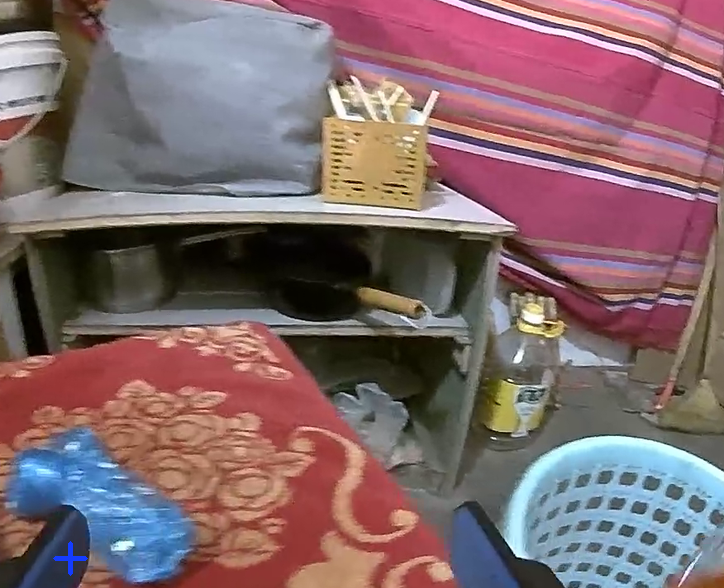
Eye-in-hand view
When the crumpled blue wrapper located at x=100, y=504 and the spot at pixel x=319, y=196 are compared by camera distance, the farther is the spot at pixel x=319, y=196.
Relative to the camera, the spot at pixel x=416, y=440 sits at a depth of 103.8 centimeters.
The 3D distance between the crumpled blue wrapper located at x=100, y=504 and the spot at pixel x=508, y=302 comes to 121.5 centimeters.
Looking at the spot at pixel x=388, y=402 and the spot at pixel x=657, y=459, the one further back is the spot at pixel x=388, y=402.
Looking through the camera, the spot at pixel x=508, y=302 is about 131.3 centimeters away.
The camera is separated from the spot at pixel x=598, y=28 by 104.3 centimeters.
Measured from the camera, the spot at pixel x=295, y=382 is 40.4 centimeters away.
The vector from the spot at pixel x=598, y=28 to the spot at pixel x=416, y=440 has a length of 108.6 centimeters.
